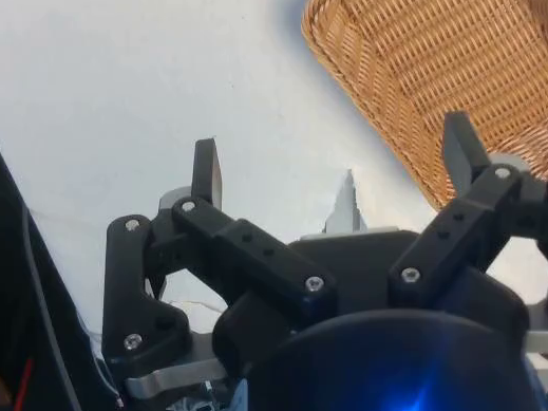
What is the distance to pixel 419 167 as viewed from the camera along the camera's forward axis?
1.986 ft

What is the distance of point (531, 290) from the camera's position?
0.85 meters

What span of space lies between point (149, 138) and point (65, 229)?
183 mm

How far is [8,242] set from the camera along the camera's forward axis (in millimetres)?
1702

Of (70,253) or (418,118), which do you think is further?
(70,253)

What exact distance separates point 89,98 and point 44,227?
0.21 meters

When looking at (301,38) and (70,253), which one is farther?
(70,253)

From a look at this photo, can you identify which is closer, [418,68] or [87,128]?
[418,68]

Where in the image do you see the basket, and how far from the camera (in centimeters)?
(460,57), 59.1 centimeters

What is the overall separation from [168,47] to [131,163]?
0.495 ft

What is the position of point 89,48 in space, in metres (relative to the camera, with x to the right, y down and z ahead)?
(-0.170, -0.145, 0.594)

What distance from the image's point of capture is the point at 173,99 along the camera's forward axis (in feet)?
2.08

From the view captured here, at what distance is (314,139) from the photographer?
0.67 metres

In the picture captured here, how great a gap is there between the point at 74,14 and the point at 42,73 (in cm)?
7.4

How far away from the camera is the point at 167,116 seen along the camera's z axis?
2.126 feet

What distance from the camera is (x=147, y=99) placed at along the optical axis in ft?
2.08

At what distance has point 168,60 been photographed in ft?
1.98

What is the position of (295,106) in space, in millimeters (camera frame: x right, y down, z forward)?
(21, -98, 640)
